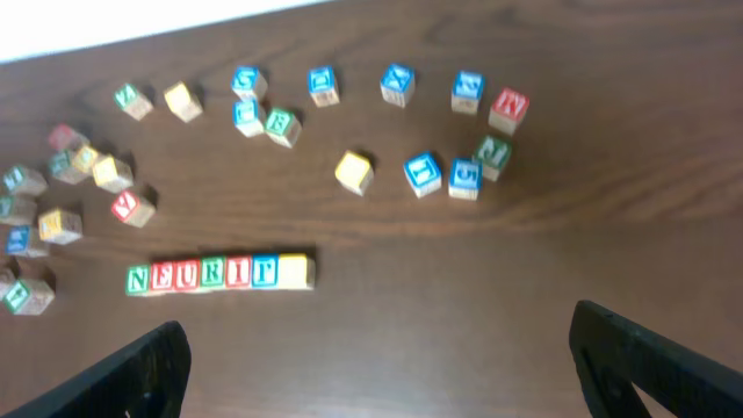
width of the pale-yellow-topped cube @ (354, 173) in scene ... 4.1 centimeters
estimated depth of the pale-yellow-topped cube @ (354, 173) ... 40.8 centimeters
